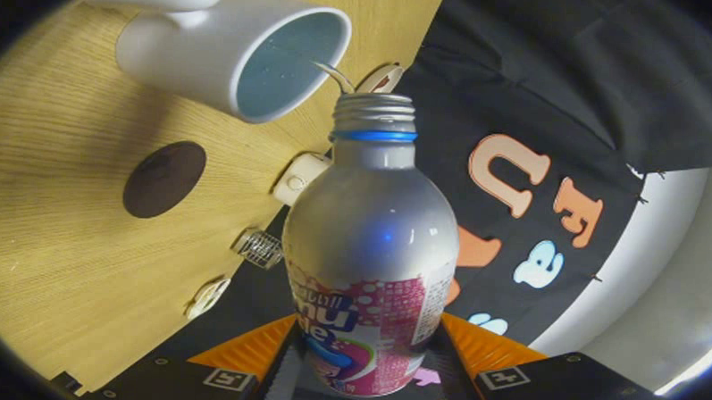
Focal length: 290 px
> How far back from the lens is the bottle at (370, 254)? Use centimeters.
approx. 8.7cm
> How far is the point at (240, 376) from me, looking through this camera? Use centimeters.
approx. 7.1cm
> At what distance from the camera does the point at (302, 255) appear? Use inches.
approx. 3.8in
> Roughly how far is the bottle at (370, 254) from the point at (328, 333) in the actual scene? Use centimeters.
approx. 4.7cm
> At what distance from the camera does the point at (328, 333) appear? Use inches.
approx. 4.0in
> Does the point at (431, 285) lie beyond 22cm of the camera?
no
